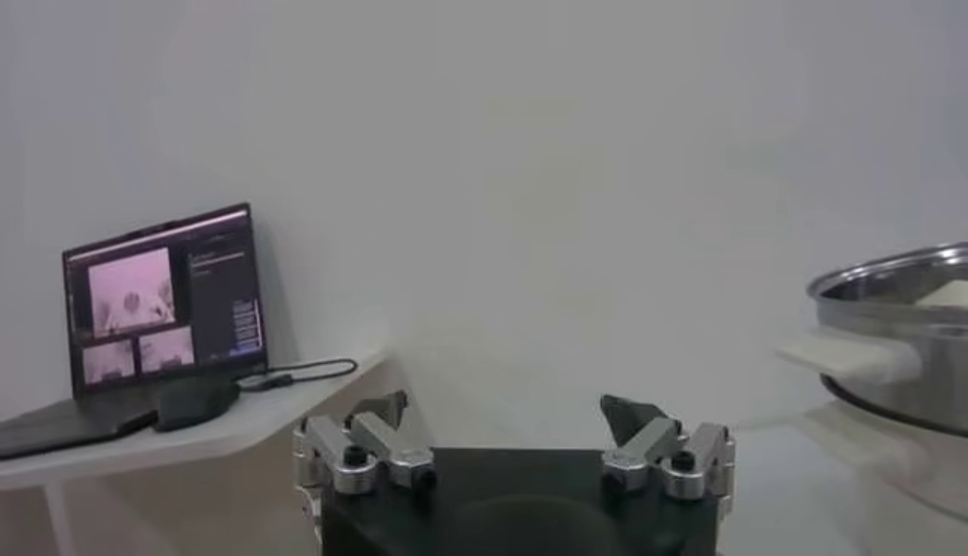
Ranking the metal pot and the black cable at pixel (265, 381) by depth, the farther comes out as the black cable.
